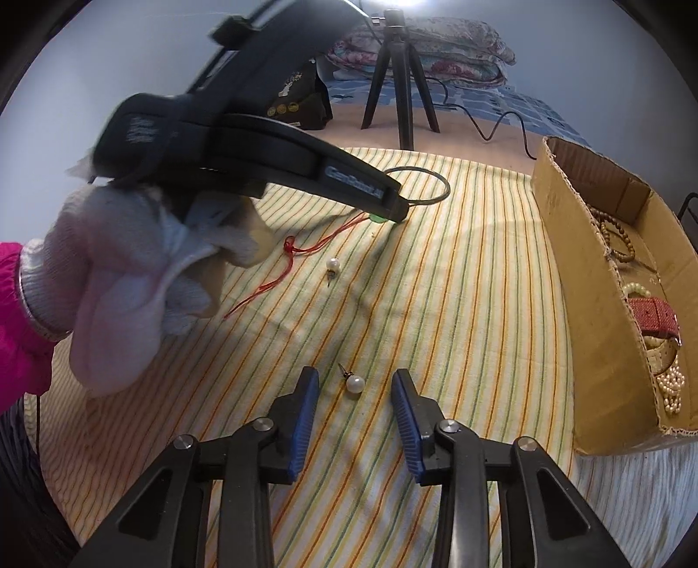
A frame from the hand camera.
Camera distance of the spot at pixel [402, 336]? Roughly is fine.
14 centimetres

which one is more distant the spot at pixel [454, 113] or the spot at pixel [259, 291]
the spot at pixel [454, 113]

Looking at this photo, what's the depth of the spot at pixel [395, 403]? Roughly is fine.
11 centimetres

Between the spot at pixel [405, 176] and the spot at pixel [213, 422], which is nearer the lens?
the spot at pixel [213, 422]

